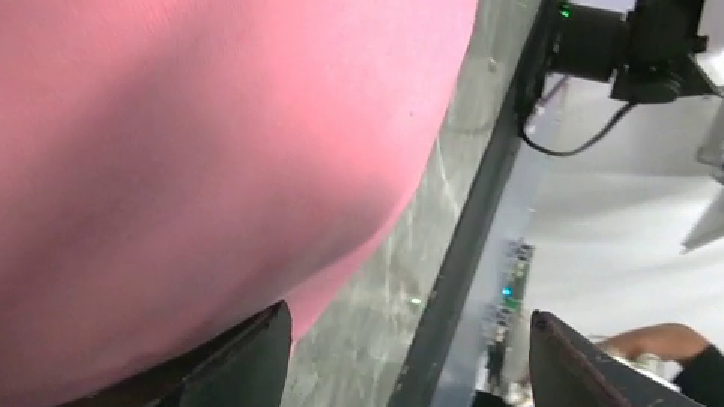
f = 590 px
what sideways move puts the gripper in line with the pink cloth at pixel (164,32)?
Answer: Just about 1.4 in to the left.
